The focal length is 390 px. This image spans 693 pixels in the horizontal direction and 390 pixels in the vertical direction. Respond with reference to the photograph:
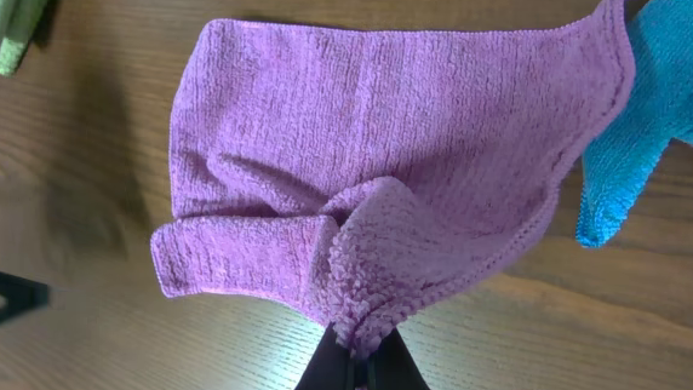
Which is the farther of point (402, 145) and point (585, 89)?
point (402, 145)

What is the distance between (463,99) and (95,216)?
1.039 feet

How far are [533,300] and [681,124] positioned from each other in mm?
109

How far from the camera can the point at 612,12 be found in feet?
0.608

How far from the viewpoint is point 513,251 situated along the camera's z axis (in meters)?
0.178

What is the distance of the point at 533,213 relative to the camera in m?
0.199

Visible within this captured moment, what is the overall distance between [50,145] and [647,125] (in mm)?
458

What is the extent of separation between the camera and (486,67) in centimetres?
22.2

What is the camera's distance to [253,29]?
0.907ft

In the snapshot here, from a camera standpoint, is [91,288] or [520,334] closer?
[520,334]

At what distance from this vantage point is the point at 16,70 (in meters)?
0.396

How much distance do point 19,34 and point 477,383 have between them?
48.6cm

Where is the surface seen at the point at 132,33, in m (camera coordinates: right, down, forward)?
(-0.184, -0.139, 0.340)

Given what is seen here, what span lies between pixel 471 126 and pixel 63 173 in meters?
0.358

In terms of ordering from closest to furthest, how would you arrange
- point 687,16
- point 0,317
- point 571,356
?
point 687,16
point 571,356
point 0,317

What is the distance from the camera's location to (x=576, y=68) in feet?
0.646

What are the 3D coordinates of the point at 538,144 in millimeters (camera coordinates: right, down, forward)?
(103, -27, 207)

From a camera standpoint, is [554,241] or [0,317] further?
[0,317]

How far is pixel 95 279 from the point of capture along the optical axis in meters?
0.337

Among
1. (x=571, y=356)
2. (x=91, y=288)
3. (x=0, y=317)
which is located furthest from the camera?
(x=91, y=288)

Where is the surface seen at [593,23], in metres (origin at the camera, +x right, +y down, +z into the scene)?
(0.124, -0.086, 0.194)

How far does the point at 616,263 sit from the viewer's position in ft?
0.654

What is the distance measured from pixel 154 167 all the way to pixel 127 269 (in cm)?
8.7
